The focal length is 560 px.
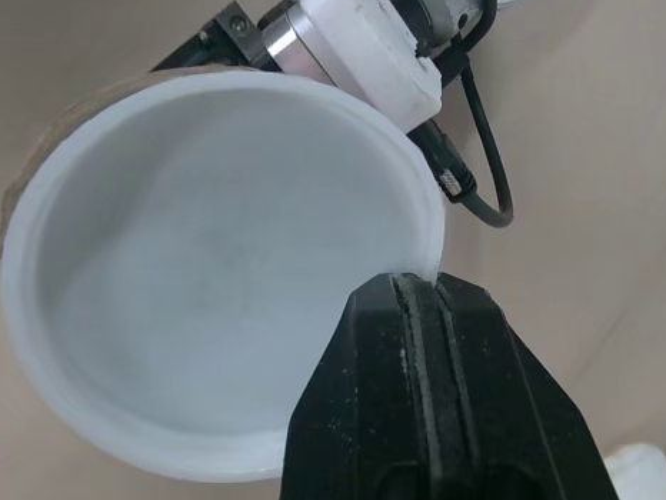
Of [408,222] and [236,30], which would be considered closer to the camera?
[408,222]

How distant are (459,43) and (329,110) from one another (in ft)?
0.511

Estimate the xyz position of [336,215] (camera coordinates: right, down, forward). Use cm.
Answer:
(0.1, -0.6, 10.4)

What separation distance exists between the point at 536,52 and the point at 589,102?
4.3cm

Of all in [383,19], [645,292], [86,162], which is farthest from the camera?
[645,292]

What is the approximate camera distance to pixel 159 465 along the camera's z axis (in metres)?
0.095

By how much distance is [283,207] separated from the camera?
0.105 metres

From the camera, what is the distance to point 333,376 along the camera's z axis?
67mm

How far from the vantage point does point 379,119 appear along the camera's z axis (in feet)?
0.298

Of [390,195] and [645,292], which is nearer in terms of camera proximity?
[390,195]

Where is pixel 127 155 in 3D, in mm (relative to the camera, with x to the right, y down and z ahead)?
(-32, -15, 89)

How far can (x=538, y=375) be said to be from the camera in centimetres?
6.6

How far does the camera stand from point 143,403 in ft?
0.327

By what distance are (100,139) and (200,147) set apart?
1.7 cm

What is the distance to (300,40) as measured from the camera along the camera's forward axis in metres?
0.160

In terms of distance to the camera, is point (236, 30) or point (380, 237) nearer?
point (380, 237)

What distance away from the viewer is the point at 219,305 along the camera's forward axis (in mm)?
110

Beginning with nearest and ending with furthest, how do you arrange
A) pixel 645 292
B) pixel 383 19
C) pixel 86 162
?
1. pixel 86 162
2. pixel 383 19
3. pixel 645 292

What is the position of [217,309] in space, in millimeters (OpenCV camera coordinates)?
(-22, 11, 110)

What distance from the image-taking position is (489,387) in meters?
0.063

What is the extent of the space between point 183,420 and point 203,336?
1.6 cm

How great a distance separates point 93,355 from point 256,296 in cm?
3.0

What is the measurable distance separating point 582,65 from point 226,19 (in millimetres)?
203
